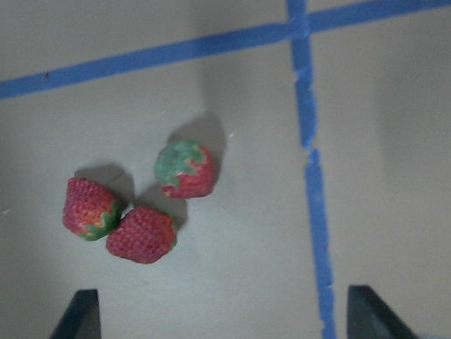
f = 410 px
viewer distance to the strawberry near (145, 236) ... 22 cm
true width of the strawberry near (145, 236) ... 3 cm
